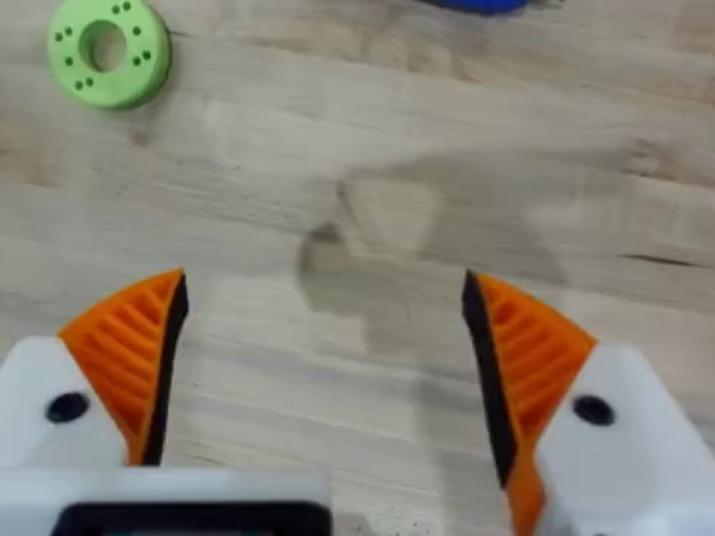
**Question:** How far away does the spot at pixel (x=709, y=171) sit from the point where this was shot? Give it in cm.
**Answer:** 41.7

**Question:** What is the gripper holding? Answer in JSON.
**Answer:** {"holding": null}

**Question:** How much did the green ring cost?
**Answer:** I can't tell its price from the photo.

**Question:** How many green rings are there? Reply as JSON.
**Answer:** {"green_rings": 1}

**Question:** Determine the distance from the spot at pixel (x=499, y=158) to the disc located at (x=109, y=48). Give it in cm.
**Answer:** 31.0

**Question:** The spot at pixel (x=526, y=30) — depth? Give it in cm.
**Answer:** 40.5

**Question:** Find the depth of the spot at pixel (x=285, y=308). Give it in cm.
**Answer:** 43.7

